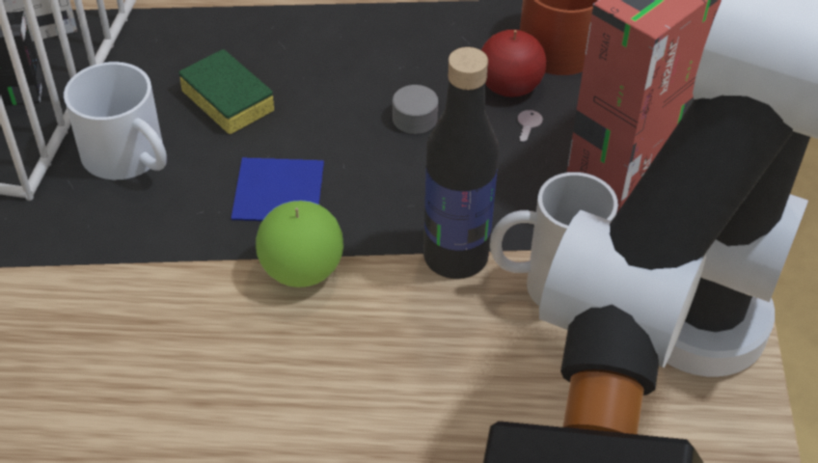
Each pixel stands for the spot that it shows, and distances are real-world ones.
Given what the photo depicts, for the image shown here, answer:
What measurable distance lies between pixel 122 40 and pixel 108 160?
211 mm

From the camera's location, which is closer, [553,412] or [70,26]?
[553,412]

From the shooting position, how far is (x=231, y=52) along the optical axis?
1286 mm

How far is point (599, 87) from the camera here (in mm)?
1042

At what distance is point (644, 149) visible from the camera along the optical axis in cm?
107.8

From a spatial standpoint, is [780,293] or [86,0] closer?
[86,0]

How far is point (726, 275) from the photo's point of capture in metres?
0.934

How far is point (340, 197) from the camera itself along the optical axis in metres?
1.148

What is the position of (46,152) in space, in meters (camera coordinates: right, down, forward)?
(-0.348, -0.076, 1.159)

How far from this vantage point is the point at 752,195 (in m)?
0.863

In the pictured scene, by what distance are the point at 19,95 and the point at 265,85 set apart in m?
0.250

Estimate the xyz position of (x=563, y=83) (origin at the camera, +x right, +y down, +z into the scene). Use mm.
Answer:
(162, -155, 1260)

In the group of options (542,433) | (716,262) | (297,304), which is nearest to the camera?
(542,433)

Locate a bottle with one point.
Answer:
(461, 174)

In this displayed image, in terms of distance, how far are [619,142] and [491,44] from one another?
212 millimetres

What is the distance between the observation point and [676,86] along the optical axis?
41.34 inches

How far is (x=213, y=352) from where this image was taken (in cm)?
102.7

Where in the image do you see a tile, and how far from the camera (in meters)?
[275, 185], 1.154 meters

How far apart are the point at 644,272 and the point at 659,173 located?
0.068 meters
